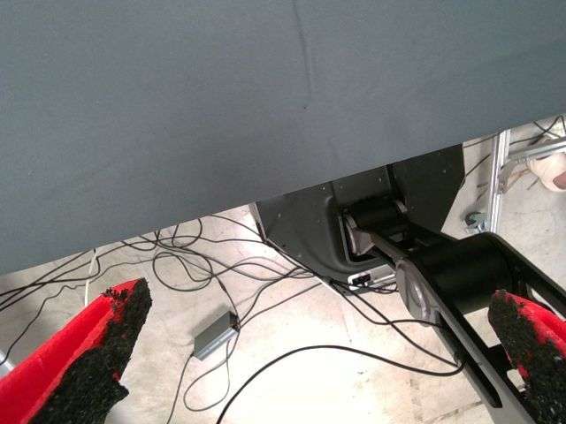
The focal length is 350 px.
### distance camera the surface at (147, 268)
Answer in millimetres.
1450

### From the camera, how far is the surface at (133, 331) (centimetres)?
8.7

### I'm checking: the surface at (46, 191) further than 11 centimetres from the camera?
yes

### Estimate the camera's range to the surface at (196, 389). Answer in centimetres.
182.5

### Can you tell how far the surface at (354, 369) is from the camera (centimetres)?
197.7

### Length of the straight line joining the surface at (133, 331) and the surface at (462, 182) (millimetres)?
1231

